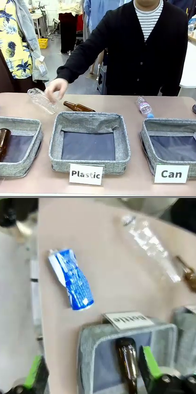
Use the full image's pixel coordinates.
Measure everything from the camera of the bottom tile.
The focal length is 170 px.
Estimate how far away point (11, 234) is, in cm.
105.0
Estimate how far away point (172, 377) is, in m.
0.093
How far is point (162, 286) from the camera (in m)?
0.505
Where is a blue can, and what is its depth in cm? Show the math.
Pixel: (72, 279)
Endpoints: (58, 250), (86, 308)
Size in pixels = √((86 − 58)² + (308 − 250)²) = 64 px
Actual size ≈ 13.1 cm
Distance = focal length × actual size / size in pixels = 170 × 13.1 / 64 = 34.8 cm
